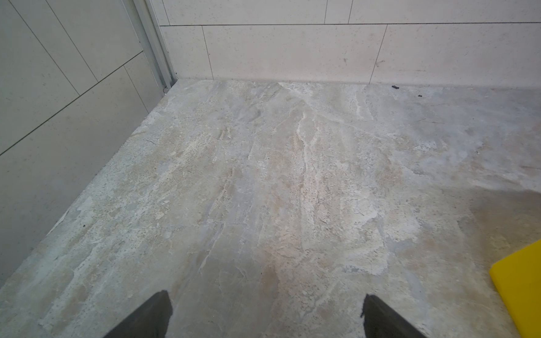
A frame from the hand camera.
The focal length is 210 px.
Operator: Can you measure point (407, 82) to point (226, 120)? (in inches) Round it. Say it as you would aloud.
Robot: Thirteen inches
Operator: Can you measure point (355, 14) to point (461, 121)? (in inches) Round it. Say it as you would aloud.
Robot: Eight inches
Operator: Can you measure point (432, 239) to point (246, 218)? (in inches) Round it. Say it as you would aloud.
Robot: Six inches
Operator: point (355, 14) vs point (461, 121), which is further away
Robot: Point (355, 14)
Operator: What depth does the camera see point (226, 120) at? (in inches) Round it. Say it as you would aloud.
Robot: Twelve inches
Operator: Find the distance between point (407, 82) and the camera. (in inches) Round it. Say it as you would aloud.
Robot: Fifteen inches
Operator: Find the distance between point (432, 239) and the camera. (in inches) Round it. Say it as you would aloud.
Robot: Seven inches
